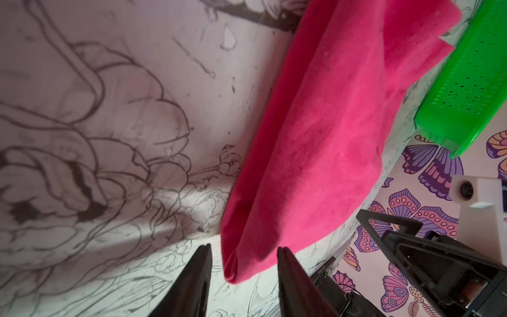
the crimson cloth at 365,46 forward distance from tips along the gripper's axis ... 2.0 centimeters
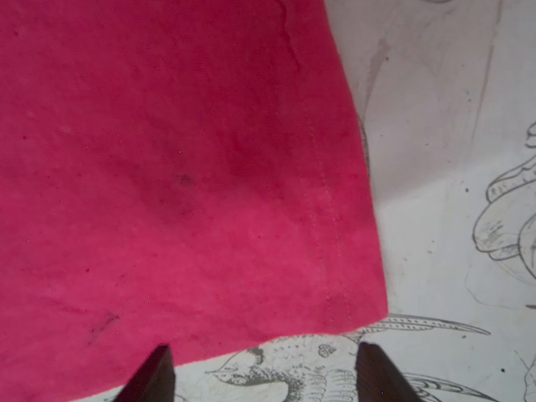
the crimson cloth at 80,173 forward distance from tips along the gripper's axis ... 3.6 centimeters
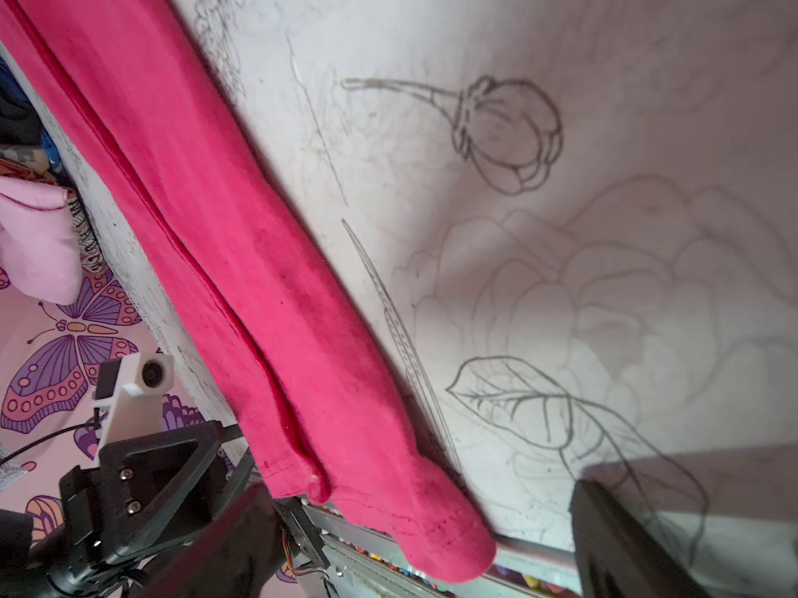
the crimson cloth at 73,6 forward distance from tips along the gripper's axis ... 13.1 centimeters
